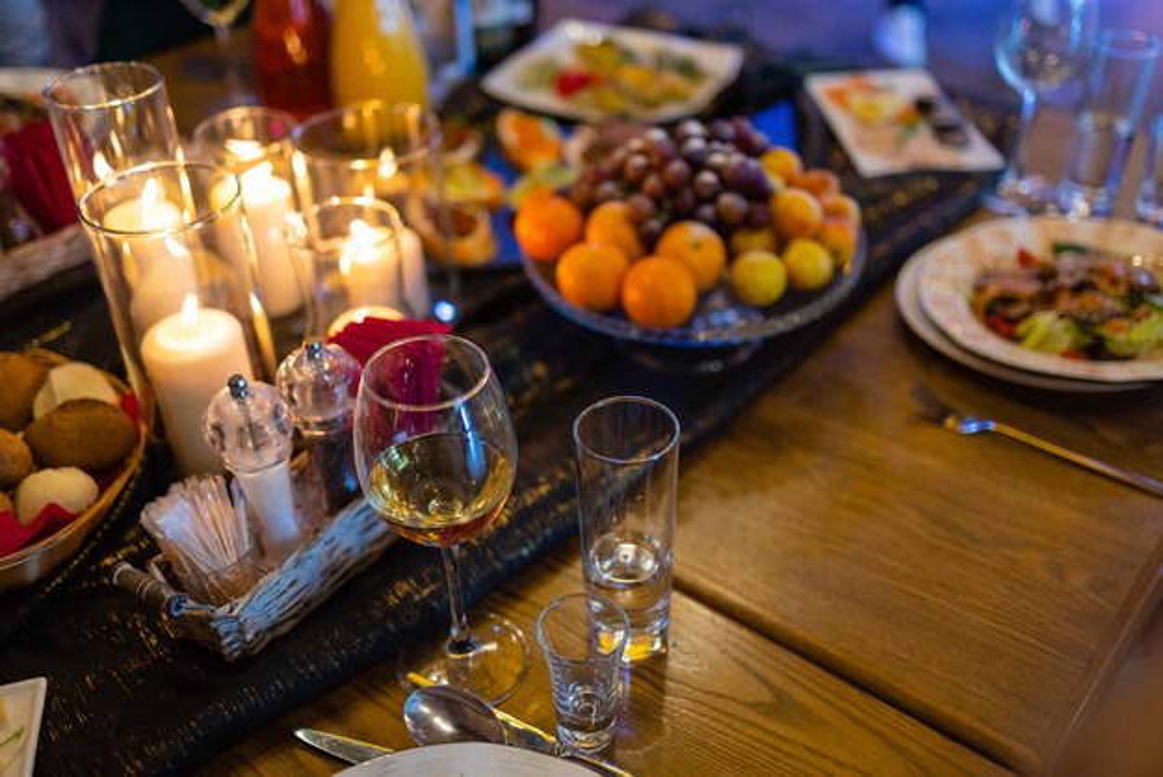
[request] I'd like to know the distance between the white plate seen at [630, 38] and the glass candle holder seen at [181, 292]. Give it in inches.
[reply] 29.8 inches
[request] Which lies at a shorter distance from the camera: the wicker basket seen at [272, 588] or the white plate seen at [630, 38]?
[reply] the wicker basket
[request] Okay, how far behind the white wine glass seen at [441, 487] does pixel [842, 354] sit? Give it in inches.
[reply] 12.8 inches
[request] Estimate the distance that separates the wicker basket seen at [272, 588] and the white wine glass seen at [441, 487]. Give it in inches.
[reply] 4.8 inches
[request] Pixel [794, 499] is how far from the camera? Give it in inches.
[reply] 43.0 inches
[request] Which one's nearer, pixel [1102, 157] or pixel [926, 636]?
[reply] pixel [926, 636]
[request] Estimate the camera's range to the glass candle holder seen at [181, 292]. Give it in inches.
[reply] 42.4 inches
